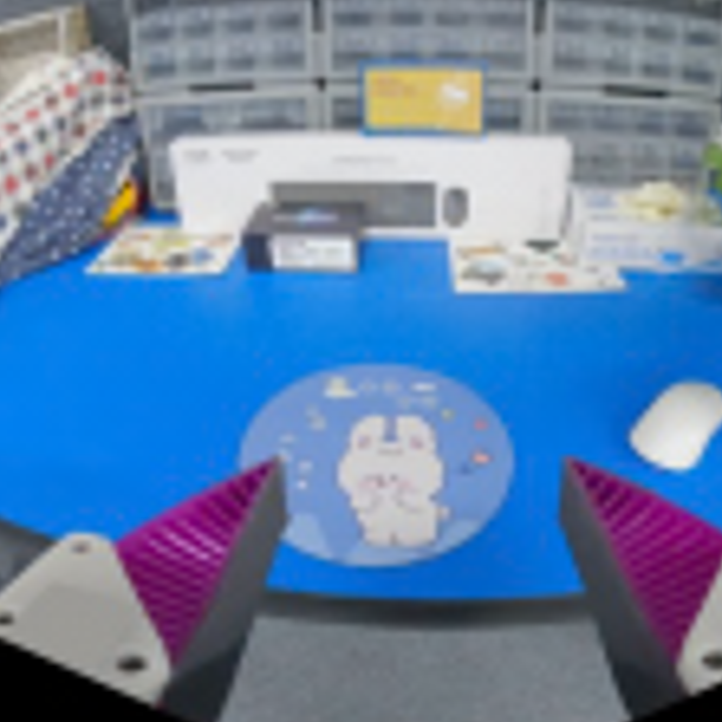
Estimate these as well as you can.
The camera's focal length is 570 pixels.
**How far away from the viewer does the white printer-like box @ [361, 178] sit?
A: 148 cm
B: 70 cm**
B

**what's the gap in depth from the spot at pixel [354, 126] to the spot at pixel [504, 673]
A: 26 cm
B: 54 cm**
A

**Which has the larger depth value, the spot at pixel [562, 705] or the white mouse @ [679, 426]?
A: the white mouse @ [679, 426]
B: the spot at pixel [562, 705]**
B

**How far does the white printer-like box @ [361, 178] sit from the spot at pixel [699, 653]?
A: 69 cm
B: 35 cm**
A

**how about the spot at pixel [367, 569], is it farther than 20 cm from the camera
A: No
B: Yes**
B

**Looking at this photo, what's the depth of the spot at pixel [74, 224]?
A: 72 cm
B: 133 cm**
A

